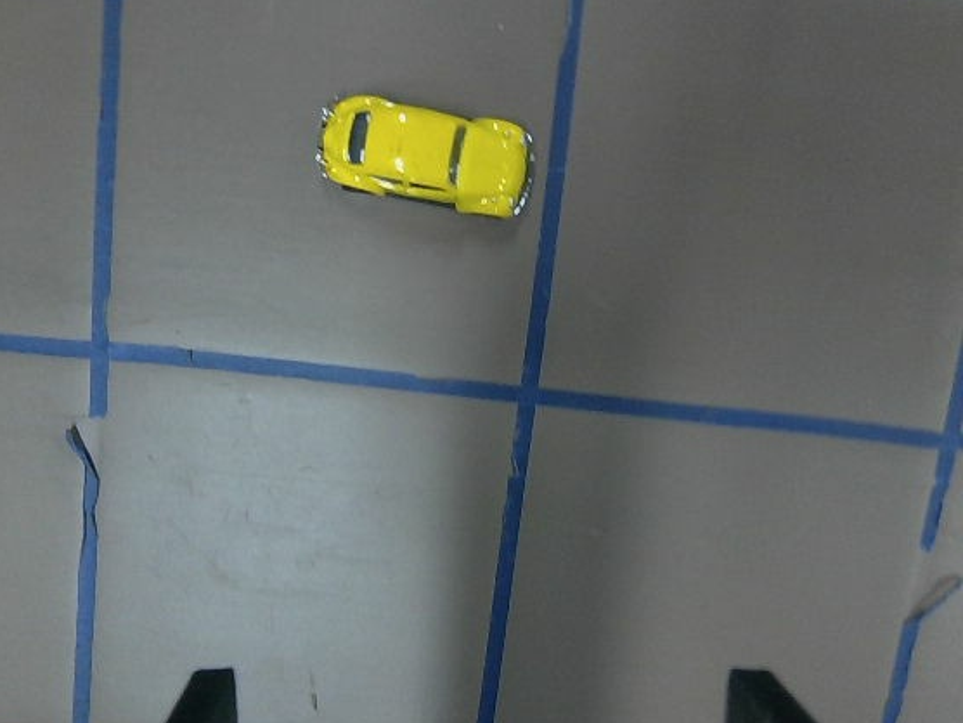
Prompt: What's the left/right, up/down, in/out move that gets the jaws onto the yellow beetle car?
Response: Left by 27 mm, up by 157 mm and forward by 256 mm.

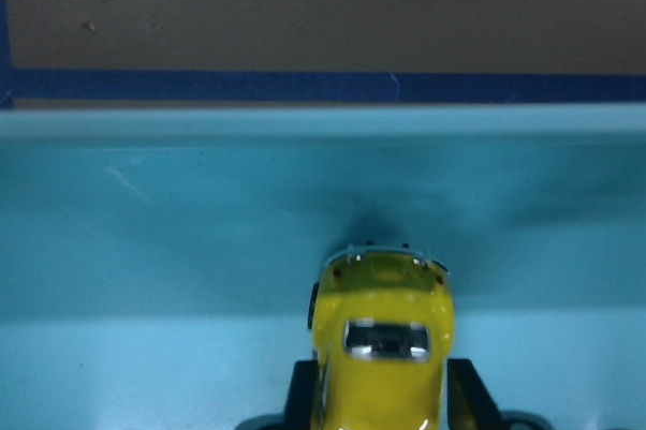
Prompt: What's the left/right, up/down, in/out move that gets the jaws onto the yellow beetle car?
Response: Left by 2 mm, up by 27 mm and back by 9 mm.

